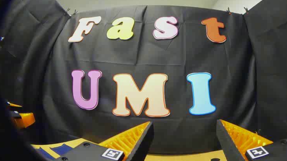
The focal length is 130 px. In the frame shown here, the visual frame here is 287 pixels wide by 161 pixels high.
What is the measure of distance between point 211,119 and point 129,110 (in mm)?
477

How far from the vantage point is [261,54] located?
0.569 m

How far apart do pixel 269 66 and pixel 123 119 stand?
3.397 feet

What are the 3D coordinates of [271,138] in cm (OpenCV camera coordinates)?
(79.0, 51.7, 41.8)

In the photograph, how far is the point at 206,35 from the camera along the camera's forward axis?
0.723 m

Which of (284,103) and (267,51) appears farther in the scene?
(267,51)

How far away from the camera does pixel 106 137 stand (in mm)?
736

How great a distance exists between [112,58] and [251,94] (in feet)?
3.181

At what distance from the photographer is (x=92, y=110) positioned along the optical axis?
0.761 m

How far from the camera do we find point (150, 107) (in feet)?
2.256

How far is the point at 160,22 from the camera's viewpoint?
795 mm

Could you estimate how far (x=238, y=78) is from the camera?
0.621 metres

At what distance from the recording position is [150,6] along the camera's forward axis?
821mm

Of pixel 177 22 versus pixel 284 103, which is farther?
pixel 177 22

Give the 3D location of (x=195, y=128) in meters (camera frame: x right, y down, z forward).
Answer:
(0.273, 0.326, 0.624)

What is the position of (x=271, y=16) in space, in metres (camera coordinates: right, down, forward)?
(0.853, -0.511, 0.400)

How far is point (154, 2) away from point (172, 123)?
207.8 centimetres

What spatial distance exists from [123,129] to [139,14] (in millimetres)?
891

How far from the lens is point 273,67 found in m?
0.469

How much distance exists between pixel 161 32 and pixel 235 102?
0.728 m

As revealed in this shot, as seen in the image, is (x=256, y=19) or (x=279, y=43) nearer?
(x=279, y=43)
